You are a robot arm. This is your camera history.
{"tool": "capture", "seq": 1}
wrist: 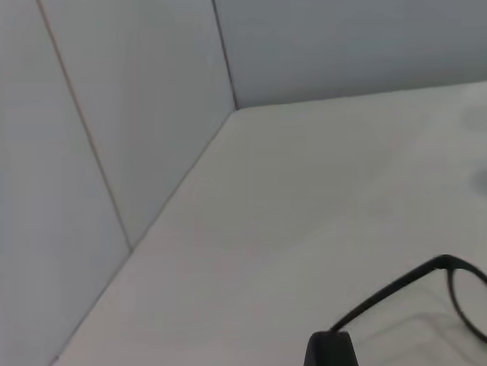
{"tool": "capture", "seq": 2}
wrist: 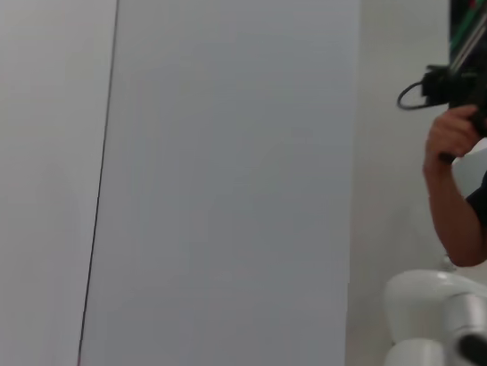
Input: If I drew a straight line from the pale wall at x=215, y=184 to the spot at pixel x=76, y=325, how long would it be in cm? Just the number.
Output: 28.7
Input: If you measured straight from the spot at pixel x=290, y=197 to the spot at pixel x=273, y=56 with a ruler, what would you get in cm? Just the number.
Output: 21.7
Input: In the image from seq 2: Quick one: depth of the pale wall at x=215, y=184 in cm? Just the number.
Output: 81.2
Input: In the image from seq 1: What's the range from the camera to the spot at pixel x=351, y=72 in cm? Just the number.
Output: 81.0
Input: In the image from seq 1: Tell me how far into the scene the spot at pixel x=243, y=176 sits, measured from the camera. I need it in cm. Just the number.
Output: 66.1
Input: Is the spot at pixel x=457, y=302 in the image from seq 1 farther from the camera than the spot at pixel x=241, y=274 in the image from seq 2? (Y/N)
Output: N
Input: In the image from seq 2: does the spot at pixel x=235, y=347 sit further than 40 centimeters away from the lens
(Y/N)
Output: Y
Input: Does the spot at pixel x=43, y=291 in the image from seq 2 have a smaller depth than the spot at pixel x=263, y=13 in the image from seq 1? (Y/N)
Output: Y
